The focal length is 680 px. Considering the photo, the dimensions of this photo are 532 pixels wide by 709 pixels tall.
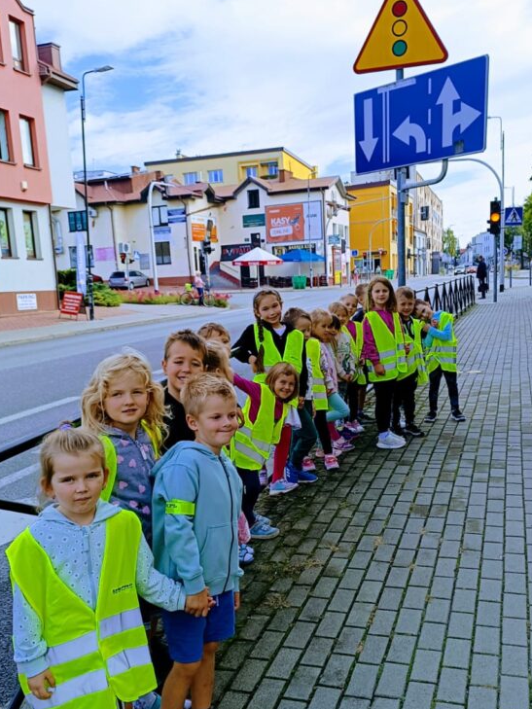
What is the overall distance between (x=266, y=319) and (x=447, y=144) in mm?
2548

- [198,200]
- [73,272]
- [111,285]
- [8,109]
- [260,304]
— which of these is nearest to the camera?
[260,304]

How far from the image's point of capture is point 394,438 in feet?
22.7

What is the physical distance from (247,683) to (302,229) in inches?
2607

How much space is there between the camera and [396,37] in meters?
6.30

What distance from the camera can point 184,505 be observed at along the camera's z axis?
2.48m

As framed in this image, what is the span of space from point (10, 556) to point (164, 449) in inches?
60.3

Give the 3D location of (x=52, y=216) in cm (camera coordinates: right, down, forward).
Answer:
(-939, -602, 3081)

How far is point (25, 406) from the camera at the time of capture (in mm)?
9814

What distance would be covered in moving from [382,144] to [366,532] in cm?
400

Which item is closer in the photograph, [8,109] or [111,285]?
[8,109]

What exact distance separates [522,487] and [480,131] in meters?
3.19

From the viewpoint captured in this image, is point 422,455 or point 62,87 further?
point 62,87

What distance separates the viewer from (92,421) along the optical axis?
2.84m

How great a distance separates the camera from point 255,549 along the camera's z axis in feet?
14.7

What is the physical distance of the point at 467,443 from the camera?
6958 mm

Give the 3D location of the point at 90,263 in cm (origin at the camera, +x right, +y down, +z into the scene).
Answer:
(-760, -393, 3026)

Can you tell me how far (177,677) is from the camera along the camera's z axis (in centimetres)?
252

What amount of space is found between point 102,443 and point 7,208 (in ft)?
90.6

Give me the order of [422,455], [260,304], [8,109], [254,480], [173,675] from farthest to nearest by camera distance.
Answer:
[8,109] → [422,455] → [260,304] → [254,480] → [173,675]

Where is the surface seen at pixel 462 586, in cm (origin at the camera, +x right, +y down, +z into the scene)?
(113, 134, 381)

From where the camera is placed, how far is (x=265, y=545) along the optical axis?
4.53 m

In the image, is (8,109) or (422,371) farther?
(8,109)
